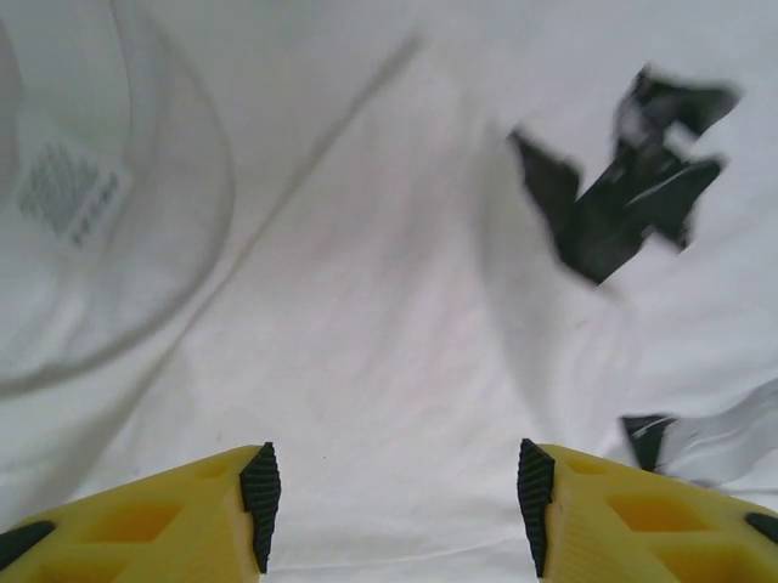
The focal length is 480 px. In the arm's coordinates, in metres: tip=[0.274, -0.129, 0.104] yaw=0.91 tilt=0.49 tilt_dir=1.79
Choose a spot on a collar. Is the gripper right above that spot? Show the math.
Collar: pixel (73, 194)
Going straight down, the gripper lands at: (322, 372)
Error right in the image ≈ -0.076 m
Error up in the image ≈ 0.062 m
Image right, in the arm's axes = (cos(yaw), sin(yaw)) = (cos(0.91), sin(0.91)) = (0.614, 0.790)
Image up, in the arm's axes = (-sin(yaw), cos(yaw)) = (-0.790, 0.614)
Move = error right × image right + error up × image up = -0.076 × (0.614, 0.790) + 0.062 × (-0.790, 0.614) = (-0.096, -0.022) m
Target = tip + move = (0.274, -0.129) + (-0.096, -0.022) = (0.178, -0.151) m
Length of the move = √((-0.096)² + (-0.022)²) = 0.098 m
Lined up (within 0.02 m)? 0.098 ≥ 0.02, so no
